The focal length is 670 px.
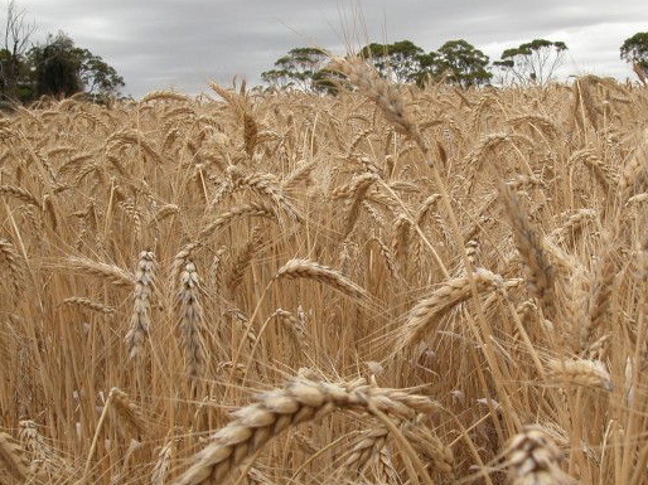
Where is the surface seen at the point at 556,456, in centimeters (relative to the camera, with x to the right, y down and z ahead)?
(24, 22, 66)

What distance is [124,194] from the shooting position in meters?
3.87

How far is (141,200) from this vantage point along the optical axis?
3.76m

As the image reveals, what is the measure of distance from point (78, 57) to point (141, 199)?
49800mm

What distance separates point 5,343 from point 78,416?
0.75m

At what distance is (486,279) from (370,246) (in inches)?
59.9

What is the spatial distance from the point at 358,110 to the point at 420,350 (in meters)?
4.91

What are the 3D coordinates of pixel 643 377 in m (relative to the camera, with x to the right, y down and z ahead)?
(0.53, 0.22, 1.07)

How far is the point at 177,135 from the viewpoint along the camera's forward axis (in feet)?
16.9

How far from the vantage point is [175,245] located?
10.6ft

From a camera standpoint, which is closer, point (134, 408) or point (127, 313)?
point (134, 408)

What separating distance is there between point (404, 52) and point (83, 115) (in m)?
33.6

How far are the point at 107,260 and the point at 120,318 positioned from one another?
1.03 feet

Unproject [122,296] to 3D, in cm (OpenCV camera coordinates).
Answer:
(-91, 25, 315)

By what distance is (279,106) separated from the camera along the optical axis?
7275mm

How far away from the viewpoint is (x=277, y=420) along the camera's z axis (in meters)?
0.84

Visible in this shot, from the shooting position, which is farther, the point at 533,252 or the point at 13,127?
the point at 13,127

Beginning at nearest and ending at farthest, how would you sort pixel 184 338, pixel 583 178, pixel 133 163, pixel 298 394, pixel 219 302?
pixel 298 394 < pixel 184 338 < pixel 219 302 < pixel 583 178 < pixel 133 163

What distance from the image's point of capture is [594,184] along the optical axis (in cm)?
288

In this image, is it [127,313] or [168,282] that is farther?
[127,313]

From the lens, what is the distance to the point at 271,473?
5.82 ft

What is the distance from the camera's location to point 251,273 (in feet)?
9.61

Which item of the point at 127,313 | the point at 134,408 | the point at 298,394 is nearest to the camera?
the point at 298,394
